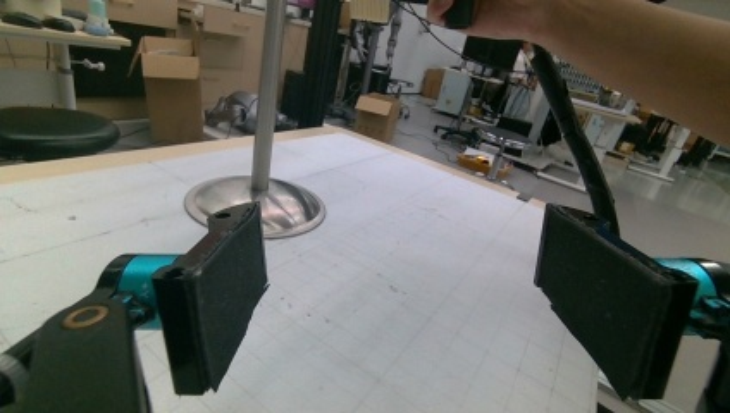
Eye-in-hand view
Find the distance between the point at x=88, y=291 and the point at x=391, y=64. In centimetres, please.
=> approximately 400.5 centimetres
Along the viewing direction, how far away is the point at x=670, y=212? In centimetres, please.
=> approximately 307.4 centimetres
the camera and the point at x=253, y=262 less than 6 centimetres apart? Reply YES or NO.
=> NO
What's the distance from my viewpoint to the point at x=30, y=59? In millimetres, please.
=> approximately 1600 millimetres
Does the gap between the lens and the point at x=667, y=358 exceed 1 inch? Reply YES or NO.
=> YES
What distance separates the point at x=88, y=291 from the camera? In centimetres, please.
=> approximately 24.6 centimetres
